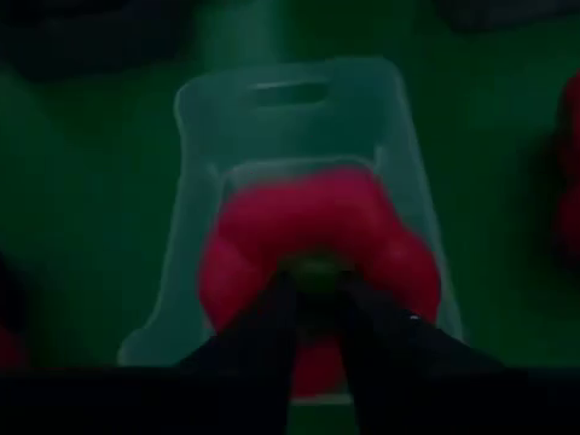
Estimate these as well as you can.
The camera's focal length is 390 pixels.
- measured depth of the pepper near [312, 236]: 11.1 centimeters.
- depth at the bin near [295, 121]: 28.0 centimeters.
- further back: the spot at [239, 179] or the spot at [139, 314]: The spot at [239, 179].
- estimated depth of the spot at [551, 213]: 26.4 centimeters.
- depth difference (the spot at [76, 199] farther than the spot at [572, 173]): 6.4 centimeters.
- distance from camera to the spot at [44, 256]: 28.6 centimeters.
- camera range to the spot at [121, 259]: 27.8 centimeters.
